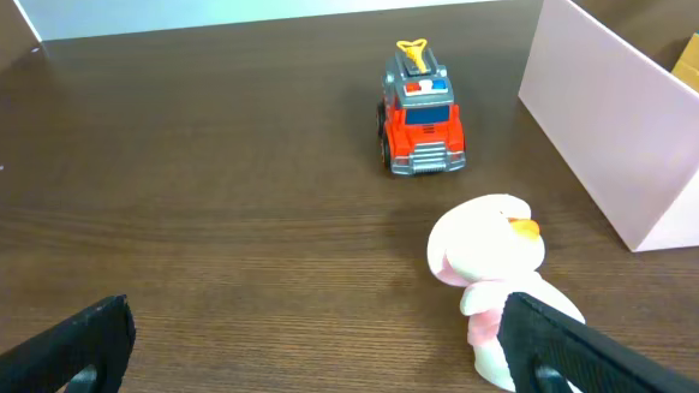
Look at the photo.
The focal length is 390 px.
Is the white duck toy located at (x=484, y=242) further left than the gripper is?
Nope.
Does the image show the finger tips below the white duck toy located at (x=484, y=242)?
Yep.
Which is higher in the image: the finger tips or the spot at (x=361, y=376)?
The finger tips.
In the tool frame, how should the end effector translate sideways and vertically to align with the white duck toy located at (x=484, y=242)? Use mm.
Right 91 millimeters; down 54 millimeters.
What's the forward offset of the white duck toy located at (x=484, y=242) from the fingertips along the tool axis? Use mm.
106 millimeters.
